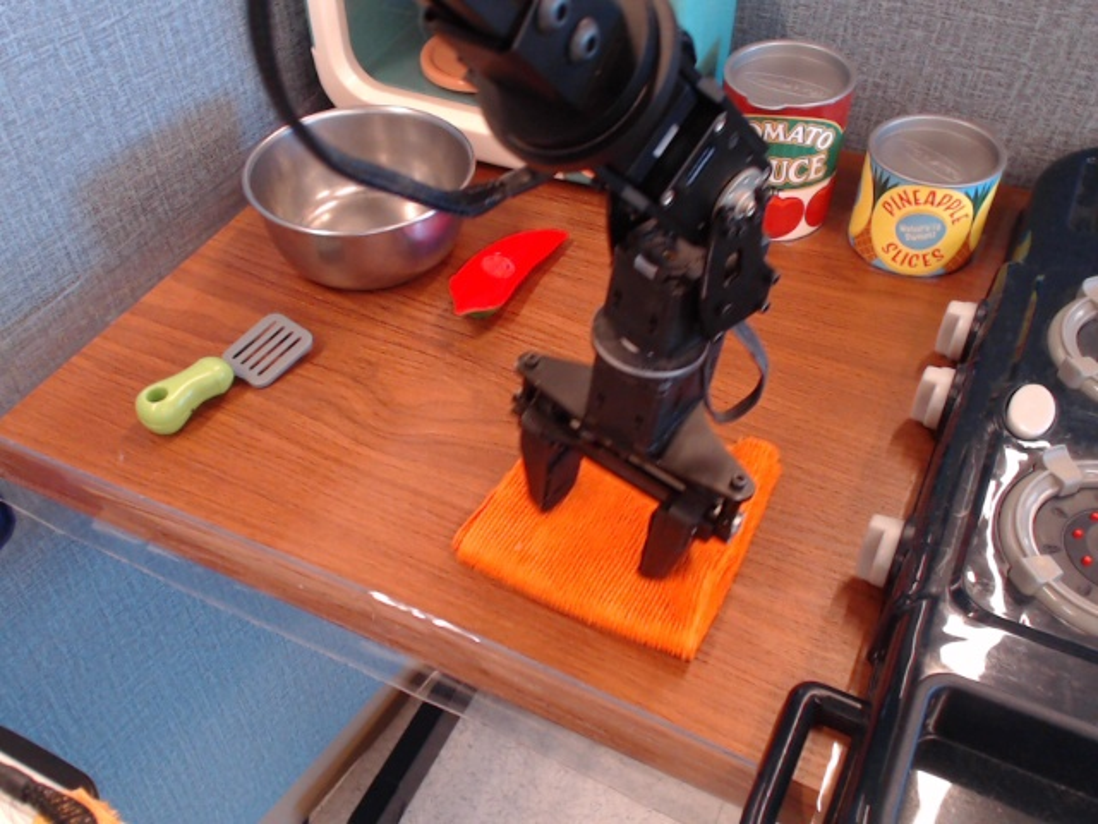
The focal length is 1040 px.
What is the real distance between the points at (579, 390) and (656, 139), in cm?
15.0
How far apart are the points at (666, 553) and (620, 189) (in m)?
0.170
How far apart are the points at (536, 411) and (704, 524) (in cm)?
7.7
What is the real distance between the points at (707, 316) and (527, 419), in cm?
10.3
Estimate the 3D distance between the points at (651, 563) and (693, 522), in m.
0.035
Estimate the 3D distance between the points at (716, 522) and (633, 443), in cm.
4.3
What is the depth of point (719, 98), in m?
0.258
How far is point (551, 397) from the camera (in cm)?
40.4
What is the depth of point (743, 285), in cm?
32.6
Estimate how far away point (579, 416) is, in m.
0.386
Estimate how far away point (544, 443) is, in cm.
40.2
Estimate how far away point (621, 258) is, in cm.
33.1
